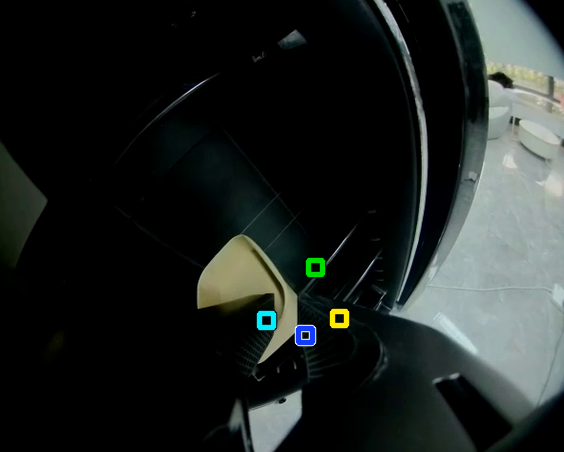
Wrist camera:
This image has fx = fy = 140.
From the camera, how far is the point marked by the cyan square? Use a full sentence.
The point marked by the cyan square has a depth from the camera of 7.7 cm.
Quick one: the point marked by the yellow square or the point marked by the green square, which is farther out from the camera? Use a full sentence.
Of the point marked by the green square and the point marked by the yellow square, the more distant from the viewpoint is the point marked by the green square.
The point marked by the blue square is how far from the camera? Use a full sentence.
In camera coordinates, the point marked by the blue square has a depth of 6.8 cm.
